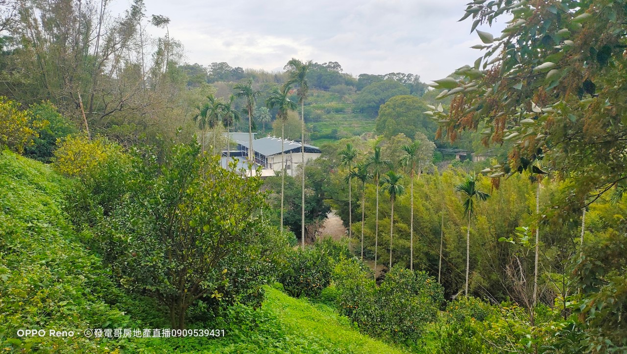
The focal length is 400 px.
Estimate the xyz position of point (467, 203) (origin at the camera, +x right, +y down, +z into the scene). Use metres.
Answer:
(6.31, 1.08, 16.28)

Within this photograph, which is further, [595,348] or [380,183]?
[380,183]

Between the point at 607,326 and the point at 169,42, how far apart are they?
100 ft

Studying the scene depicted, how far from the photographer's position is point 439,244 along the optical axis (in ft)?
67.4

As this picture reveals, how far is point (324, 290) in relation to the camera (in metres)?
16.1

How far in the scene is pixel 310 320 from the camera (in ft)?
33.7

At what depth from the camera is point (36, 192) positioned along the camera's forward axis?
1063 centimetres

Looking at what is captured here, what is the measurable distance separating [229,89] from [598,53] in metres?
74.3

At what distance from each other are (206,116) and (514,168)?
79.1 feet

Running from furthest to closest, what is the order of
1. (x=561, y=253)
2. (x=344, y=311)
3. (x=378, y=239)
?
(x=378, y=239), (x=561, y=253), (x=344, y=311)

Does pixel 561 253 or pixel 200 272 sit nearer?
pixel 200 272

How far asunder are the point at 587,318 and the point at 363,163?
64.0 feet

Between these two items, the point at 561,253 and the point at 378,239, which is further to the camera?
the point at 378,239

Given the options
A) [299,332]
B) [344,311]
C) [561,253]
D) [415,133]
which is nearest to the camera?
[299,332]

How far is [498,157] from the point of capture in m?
3.98

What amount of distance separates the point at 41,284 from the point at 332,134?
5657 cm

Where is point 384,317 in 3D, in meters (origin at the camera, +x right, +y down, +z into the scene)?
(2.12, 4.21, 11.89)

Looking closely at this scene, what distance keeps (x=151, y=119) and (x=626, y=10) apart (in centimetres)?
2320

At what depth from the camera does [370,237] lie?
2292cm

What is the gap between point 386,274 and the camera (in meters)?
14.1

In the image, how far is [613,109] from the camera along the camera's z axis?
2.07 metres

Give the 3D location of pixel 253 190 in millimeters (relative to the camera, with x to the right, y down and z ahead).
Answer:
(-913, 212, 6027)

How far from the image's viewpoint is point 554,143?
2262 mm
